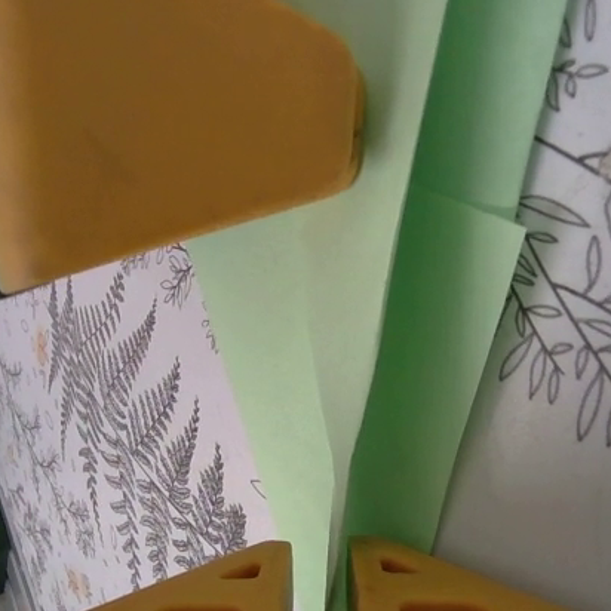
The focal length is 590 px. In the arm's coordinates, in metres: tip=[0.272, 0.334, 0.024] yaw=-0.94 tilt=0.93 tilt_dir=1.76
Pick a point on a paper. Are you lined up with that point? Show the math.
Paper: at (294, 282)
Where the gripper would land, going straight down: (321, 567)
Error right in the picture ≈ -0.015 m
Error up in the picture ≈ 0.046 m
Picture right, in the arm's axes = (cos(yaw), sin(yaw)) = (cos(-0.94), sin(-0.94)) = (0.590, -0.808)
Picture up, in the arm's axes = (-sin(yaw), cos(yaw)) = (0.808, 0.590)
Move = error right * picture right + error up * picture up = -0.015 * (0.590, -0.808) + 0.046 * (0.808, 0.590) = (0.028, 0.039) m
Goal = tip + move = (0.272, 0.334) + (0.028, 0.039) = (0.300, 0.373) m
Length of the move = sqrt(0.028^2 + 0.039^2) = 0.048 m
Lined up (within 0.02 m)? 0.048 >= 0.02, so no
